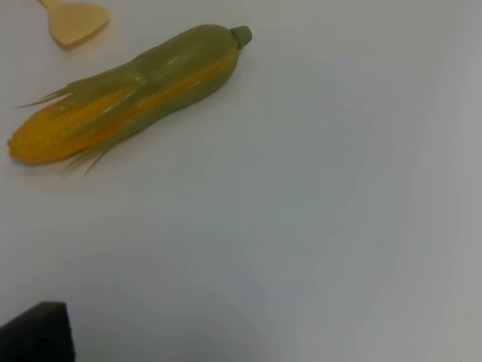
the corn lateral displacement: Left by 11 centimetres.
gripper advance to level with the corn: 30 centimetres.
